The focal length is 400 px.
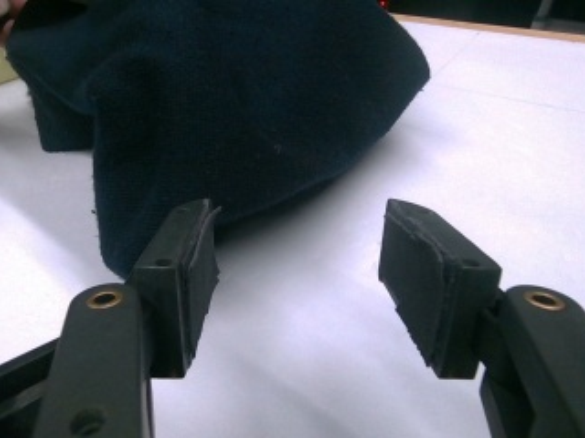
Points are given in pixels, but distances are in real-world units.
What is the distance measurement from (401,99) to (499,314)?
0.17m

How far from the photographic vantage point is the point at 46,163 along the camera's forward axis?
244 millimetres

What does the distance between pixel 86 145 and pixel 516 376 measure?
0.26 metres

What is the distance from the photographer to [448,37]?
40.4 cm

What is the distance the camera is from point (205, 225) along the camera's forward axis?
92mm

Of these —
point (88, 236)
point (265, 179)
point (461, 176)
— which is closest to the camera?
point (265, 179)

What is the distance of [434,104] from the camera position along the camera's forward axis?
0.957ft

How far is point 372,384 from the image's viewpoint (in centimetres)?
13.6

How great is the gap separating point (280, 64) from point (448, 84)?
0.19 metres

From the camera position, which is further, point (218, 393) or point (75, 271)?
point (75, 271)

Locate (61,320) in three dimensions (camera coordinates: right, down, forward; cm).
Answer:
(-9.4, 4.1, 15.5)

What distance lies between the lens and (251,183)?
0.16m

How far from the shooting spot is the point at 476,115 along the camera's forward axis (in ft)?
0.91

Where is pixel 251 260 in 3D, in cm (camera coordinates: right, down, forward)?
(-1.9, 1.9, 17.9)

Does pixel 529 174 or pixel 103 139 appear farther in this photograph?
pixel 529 174

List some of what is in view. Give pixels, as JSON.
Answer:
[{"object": "dark knitted garment", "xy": [245, 101]}]

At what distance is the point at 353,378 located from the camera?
137 mm

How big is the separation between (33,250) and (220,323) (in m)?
0.11
